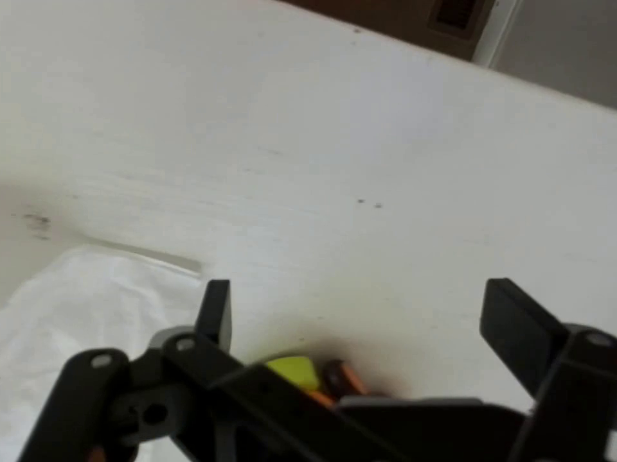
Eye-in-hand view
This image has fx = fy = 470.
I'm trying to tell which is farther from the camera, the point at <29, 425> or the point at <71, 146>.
The point at <29, 425>.
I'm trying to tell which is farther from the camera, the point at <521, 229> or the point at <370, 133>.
The point at <521, 229>.
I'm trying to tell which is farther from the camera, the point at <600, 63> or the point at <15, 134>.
The point at <600, 63>.
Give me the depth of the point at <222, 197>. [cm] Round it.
About 21 cm.
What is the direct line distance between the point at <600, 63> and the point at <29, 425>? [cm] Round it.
About 145 cm.
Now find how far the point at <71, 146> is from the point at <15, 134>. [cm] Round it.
About 2 cm.
